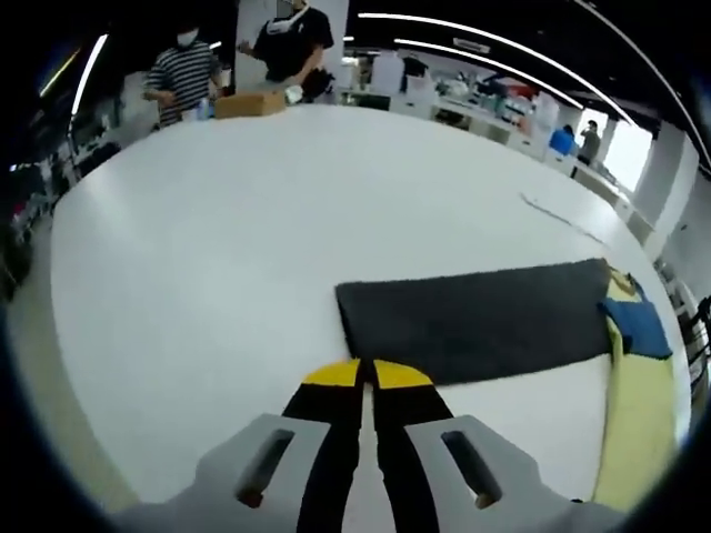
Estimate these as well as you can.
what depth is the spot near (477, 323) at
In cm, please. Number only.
17.2
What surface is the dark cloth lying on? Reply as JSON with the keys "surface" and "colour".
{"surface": "table", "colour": "white"}
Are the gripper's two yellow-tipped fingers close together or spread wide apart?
The two yellow-tipped fingers are close together.
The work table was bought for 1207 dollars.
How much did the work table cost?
The work table cost 1207 dollars.
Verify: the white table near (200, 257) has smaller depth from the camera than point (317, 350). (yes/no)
no
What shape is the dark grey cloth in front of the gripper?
The dark grey cloth is a long rectangle.
